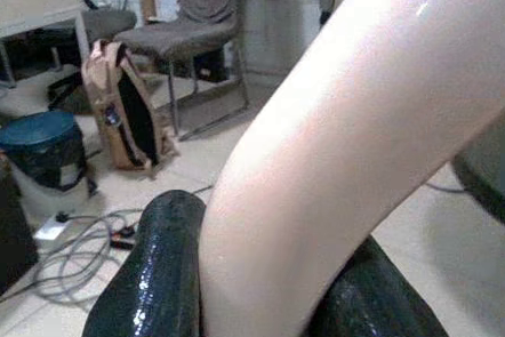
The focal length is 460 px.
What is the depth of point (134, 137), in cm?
154.9
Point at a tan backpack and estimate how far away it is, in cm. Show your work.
Pixel: (133, 152)
Edge pixels: (93, 48), (150, 170)
Span in the image = sqrt((150 - 93)^2 + (170 - 48)^2) = 135 px
Physical span ≈ 43.6 cm
Distance = focal length * physical span / span in the image = 460 * 43.6 / 135 = 148.6 cm
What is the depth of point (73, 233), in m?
1.346
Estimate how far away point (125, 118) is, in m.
1.515
